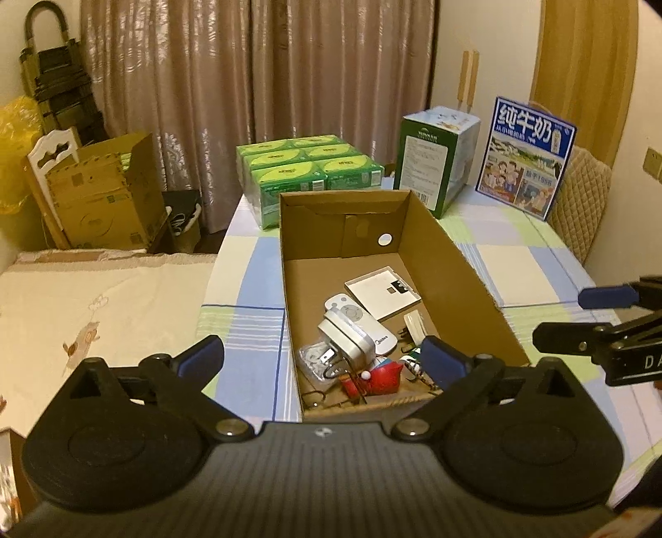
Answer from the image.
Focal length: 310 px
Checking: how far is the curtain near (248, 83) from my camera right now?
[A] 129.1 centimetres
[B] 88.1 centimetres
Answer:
[A]
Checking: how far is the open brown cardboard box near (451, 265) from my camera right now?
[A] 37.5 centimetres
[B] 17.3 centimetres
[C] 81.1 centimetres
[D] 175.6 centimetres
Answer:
[A]
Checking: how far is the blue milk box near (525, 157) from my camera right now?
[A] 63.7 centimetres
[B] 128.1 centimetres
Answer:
[A]
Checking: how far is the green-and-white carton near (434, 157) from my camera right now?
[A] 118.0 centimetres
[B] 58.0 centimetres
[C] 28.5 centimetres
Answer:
[B]
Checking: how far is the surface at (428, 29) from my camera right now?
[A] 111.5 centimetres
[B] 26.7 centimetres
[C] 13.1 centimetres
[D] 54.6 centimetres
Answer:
[A]
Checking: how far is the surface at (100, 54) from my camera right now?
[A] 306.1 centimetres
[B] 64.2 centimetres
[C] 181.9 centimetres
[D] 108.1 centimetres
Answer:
[D]
